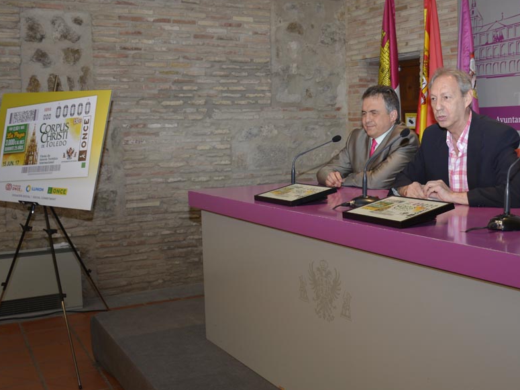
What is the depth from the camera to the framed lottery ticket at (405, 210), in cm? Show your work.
Opposite edges: (343, 216), (454, 206)
Physical size across the line of sight ≈ 38.1 cm
Apparent size = √((454 − 343)² + (216 − 206)²) = 111 px
Focal length ≈ 590 px
Depth = focal length × physical size ÷ apparent size = 590 × 38.1 ÷ 111 = 202.5 cm
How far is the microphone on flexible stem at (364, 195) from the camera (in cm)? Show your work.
Opposite edges: (402, 129), (357, 207)
Physical size across the line of sight ≈ 37.4 cm
Apparent size = √((402 − 357)² + (207 − 129)²) = 90 px
Depth = focal length × physical size ÷ apparent size = 590 × 37.4 ÷ 90 = 245.2 cm
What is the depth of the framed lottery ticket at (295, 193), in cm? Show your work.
Opposite edges: (256, 194), (331, 194)
Physical size across the line of sight ≈ 34.2 cm
Apparent size = 331 − 256 = 75 px
Depth = focal length × physical size ÷ apparent size = 590 × 34.2 ÷ 75 = 269.0 cm
